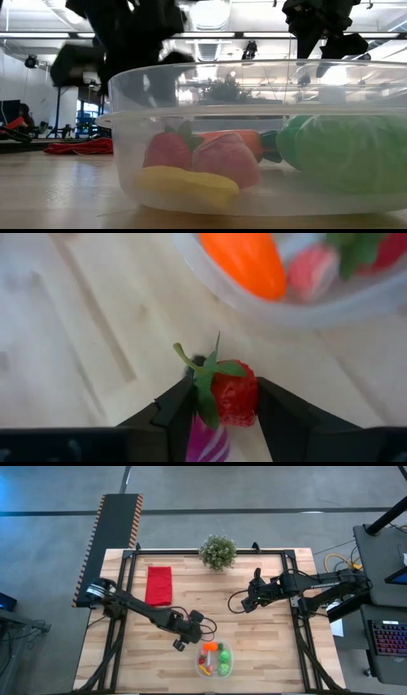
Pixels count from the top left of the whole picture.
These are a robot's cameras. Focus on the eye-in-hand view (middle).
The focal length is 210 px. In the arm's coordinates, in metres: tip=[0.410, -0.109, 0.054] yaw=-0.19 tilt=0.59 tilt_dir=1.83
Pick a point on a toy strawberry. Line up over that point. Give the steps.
Toy strawberry: at (235, 394)
Spot straight below the gripper: (224, 385)
Offset right in the image ≈ 0.007 m
Offset up in the image ≈ -0.005 m
Image right, in the arm's axes = (cos(yaw), sin(yaw)) = (cos(-0.19), sin(-0.19)) = (0.982, -0.189)
Image up, in the arm's axes = (-sin(yaw), cos(yaw)) = (0.189, 0.982)
Move = offset right × image right + offset up × image up = 0.007 × (0.982, -0.189) + (-0.005) × (0.189, 0.982) = (0.006, -0.006) m
Goal = tip + move = (0.410, -0.109) + (0.006, -0.006) = (0.416, -0.115) m
Length of the move = √(0.006² + (-0.006)²) = 0.008 m
Lined up to begin with (within 0.02 m)? 0.008 < 0.02, so yes
